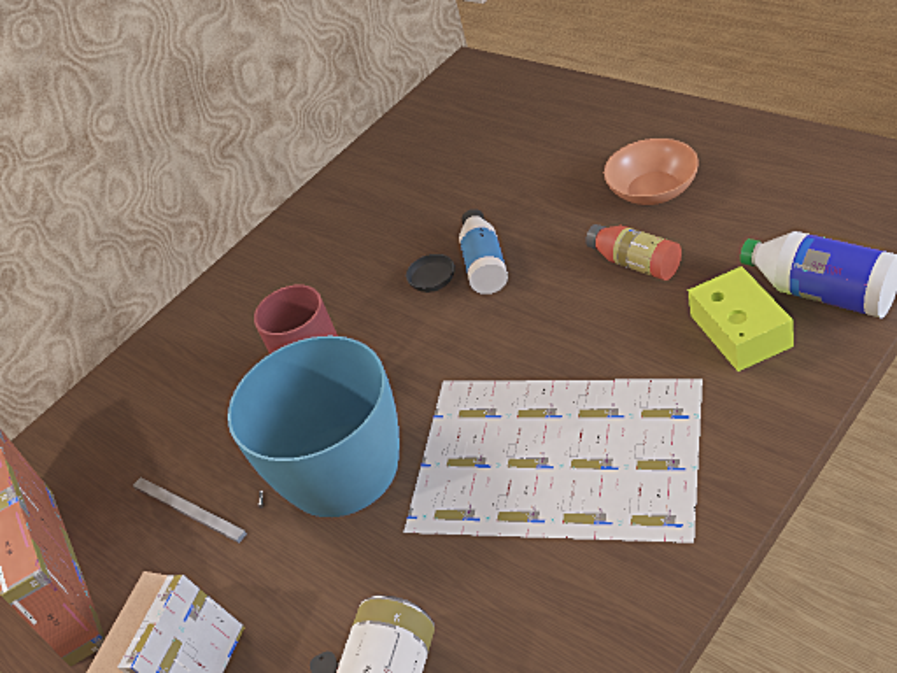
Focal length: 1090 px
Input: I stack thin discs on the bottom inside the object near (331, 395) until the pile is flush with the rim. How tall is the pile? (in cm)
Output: 12.5
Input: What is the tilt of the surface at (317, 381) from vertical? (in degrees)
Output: 8
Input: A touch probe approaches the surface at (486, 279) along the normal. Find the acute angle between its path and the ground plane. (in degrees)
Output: 0
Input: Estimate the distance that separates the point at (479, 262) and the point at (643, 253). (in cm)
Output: 20.0
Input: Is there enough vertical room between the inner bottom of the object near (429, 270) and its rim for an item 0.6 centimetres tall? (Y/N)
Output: Y
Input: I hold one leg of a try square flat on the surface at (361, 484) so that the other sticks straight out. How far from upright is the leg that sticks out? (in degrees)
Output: 79
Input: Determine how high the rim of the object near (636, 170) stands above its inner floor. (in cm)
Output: 3.5
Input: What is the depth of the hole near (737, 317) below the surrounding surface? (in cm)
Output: 0.5
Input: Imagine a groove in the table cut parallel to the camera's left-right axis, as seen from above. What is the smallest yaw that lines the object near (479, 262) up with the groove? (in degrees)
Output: 82
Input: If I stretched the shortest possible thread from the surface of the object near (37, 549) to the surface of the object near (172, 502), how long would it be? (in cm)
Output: 8.9
